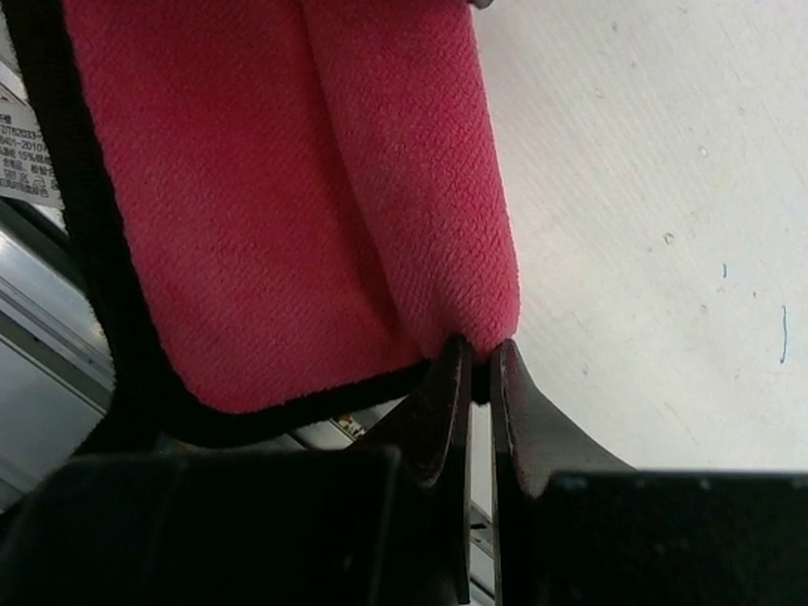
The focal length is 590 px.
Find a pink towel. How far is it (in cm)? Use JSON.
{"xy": [282, 80], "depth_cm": 13.9}
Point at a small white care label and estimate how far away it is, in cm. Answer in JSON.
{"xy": [27, 178], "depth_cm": 13.3}
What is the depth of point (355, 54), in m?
0.136
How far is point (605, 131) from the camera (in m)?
0.198
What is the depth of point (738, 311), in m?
0.231
